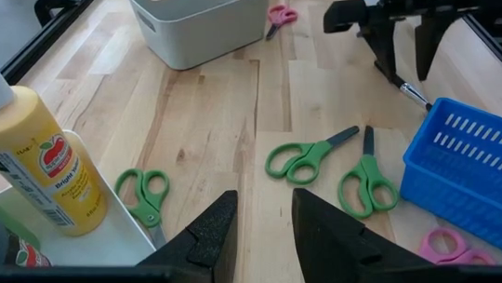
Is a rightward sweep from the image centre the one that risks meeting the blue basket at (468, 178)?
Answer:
yes
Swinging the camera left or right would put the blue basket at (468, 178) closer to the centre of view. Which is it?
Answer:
right
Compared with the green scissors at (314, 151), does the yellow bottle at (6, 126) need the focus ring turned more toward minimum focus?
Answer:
yes
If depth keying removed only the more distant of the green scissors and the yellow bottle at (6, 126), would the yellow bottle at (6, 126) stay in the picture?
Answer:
yes
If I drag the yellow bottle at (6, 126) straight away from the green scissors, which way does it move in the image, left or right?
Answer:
left
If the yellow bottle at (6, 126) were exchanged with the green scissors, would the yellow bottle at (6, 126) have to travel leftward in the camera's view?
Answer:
no
